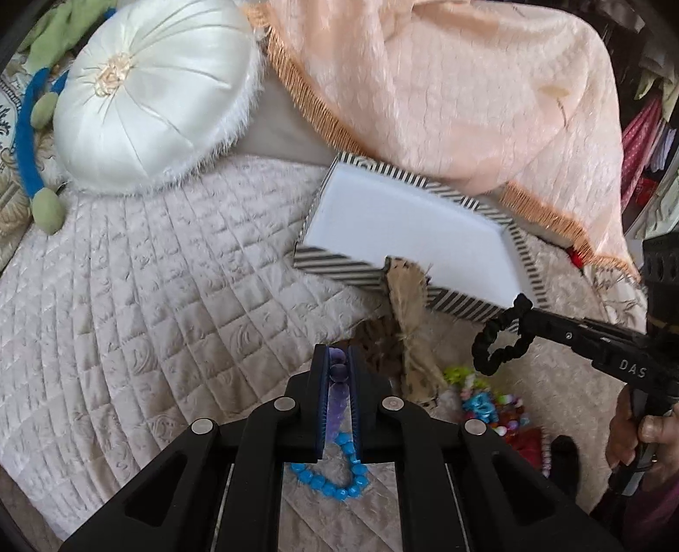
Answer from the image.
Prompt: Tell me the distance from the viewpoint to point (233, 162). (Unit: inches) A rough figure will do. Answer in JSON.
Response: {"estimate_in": 15}

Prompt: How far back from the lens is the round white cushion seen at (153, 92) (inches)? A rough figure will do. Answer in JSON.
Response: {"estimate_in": 8}

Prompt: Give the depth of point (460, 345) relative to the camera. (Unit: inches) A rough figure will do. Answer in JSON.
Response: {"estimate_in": 10}

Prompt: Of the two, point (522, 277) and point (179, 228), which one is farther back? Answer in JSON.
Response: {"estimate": "point (522, 277)"}

